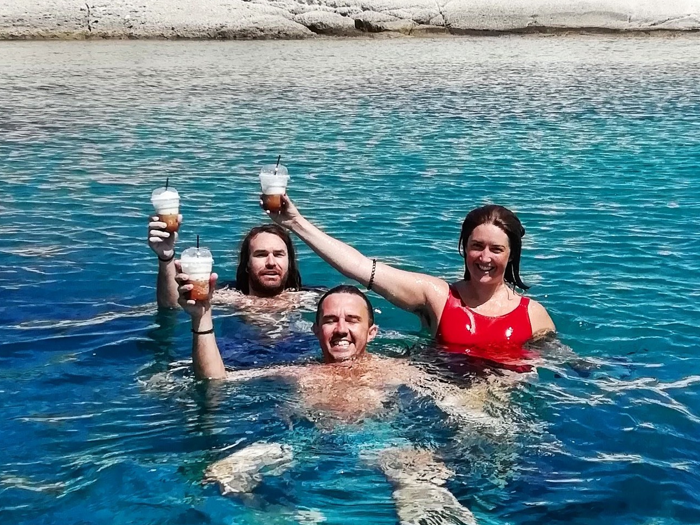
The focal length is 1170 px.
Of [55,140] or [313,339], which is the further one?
[55,140]

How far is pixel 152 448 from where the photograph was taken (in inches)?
245

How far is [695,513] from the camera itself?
536 cm

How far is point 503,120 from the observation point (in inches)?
699

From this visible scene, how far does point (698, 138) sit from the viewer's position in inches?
628

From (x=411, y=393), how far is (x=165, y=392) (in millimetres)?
1503

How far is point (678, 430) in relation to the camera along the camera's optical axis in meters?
6.33

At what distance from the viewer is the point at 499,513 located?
17.6 feet

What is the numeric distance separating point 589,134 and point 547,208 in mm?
4551

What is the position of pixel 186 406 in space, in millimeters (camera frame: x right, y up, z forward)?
(-919, -811, 6730)

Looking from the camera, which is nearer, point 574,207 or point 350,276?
point 350,276

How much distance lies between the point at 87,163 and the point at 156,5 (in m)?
17.2

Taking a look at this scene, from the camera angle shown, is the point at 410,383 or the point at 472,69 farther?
the point at 472,69

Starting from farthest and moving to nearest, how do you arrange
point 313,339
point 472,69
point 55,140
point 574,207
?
1. point 472,69
2. point 55,140
3. point 574,207
4. point 313,339

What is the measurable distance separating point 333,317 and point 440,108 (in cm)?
1269

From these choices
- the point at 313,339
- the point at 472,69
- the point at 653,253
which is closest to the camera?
the point at 313,339

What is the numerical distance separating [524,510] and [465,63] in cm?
2011

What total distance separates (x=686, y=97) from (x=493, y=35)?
11694mm

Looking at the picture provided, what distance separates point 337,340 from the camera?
21.8 feet

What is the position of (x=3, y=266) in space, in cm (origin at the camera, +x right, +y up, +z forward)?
(-296, -3, 1019)

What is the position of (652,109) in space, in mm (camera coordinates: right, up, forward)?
(4853, 2460, 18503)

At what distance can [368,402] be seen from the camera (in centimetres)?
643

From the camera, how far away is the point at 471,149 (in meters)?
15.5
